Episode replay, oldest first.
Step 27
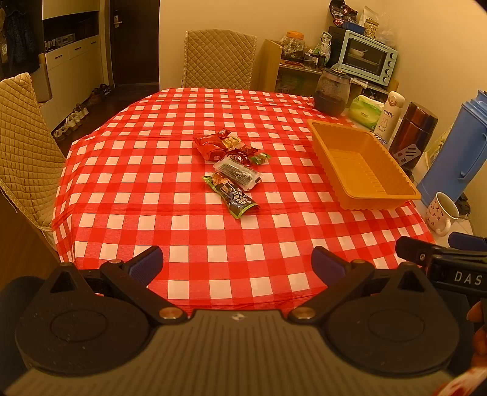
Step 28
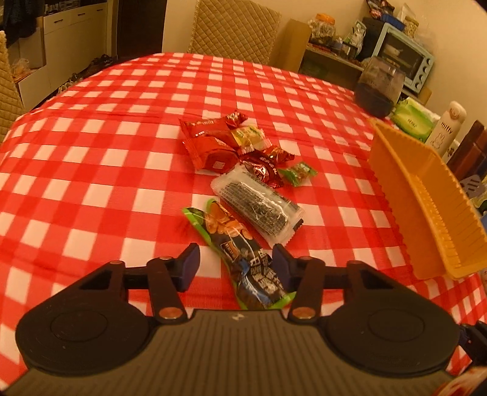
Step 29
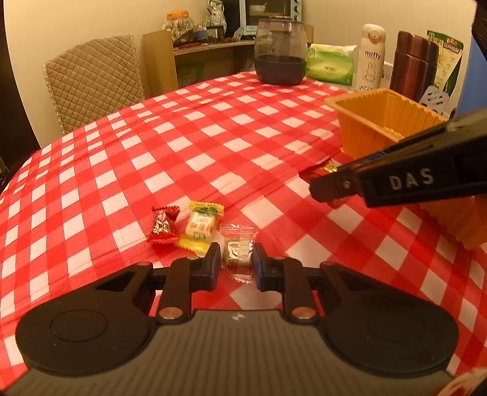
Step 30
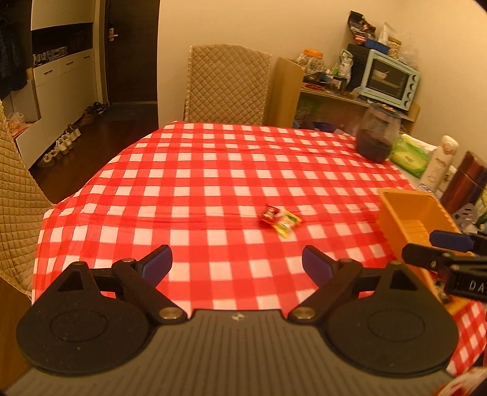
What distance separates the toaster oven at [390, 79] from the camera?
About 1.033m.
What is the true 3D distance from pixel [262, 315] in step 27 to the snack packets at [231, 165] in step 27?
About 0.386m.
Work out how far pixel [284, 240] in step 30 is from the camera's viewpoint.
About 0.340m.
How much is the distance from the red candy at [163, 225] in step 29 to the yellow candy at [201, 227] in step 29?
About 0.031m.
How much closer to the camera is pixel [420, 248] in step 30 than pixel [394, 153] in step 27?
0.460m.
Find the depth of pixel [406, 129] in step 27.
About 0.538m.
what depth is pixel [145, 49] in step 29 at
About 0.944m.
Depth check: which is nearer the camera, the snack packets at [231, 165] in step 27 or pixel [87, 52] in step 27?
The snack packets at [231, 165] in step 27.
